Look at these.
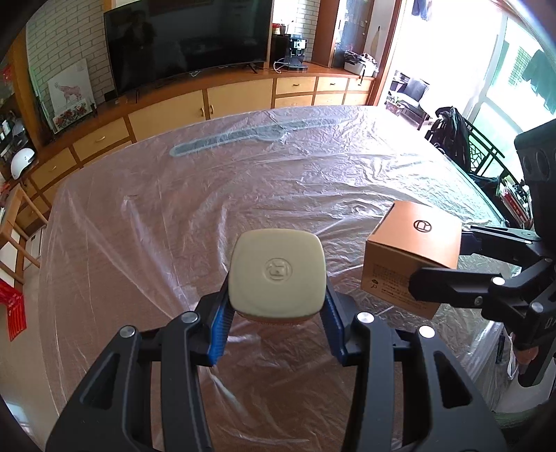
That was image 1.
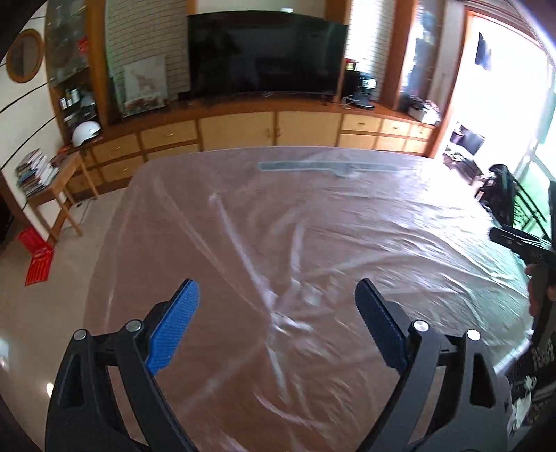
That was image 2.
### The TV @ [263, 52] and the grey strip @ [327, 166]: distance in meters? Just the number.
1.465

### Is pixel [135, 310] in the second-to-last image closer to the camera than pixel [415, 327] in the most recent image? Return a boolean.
false

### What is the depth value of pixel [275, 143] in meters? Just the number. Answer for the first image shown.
0.274

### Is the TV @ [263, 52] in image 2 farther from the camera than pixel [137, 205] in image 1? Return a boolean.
true

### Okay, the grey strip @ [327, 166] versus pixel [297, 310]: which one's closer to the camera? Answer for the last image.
pixel [297, 310]

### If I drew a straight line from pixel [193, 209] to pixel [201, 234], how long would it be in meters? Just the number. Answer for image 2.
0.043

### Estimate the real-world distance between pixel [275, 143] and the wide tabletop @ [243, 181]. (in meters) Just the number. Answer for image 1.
0.085

